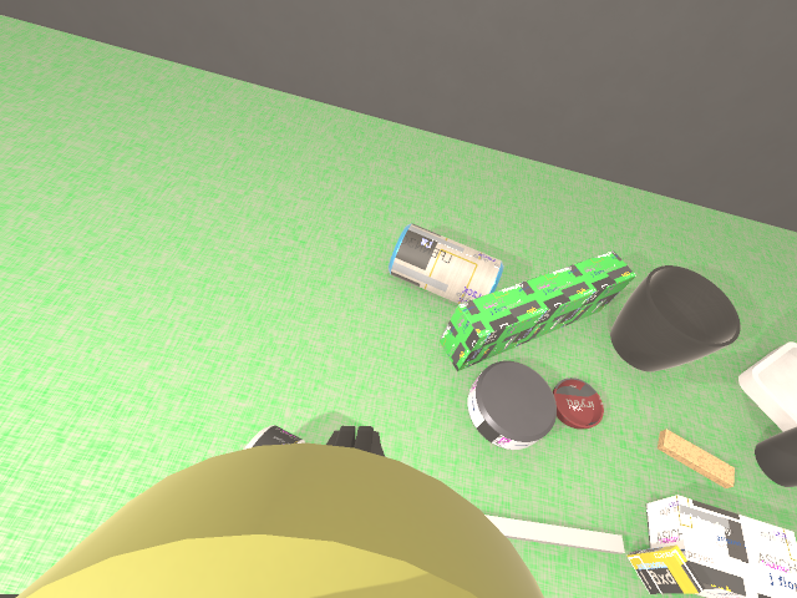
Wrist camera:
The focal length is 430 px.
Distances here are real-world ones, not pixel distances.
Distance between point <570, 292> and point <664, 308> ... 0.162 m
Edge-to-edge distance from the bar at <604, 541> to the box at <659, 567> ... 0.008 m
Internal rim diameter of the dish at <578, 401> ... 0.051 m
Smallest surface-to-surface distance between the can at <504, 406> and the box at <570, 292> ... 0.015 m
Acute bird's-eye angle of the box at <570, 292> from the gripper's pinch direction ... 28 degrees
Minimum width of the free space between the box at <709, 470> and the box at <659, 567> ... 0.114 m
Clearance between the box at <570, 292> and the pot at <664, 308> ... 0.008 m
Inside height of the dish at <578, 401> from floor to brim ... 0.012 m
